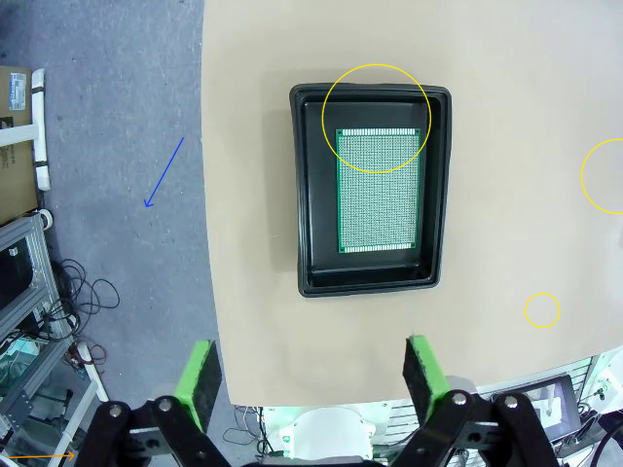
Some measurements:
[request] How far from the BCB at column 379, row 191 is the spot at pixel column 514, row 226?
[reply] 170mm
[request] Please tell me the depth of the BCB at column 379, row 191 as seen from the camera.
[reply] 325mm
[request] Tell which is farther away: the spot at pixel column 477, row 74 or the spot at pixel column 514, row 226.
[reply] The spot at pixel column 514, row 226
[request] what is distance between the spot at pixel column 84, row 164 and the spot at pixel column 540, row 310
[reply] 1412mm
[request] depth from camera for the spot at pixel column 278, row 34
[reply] 272mm
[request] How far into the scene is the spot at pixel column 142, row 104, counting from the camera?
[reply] 1048mm
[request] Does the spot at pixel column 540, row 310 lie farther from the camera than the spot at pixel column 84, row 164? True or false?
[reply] False
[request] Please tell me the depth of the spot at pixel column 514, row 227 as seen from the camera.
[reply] 349mm
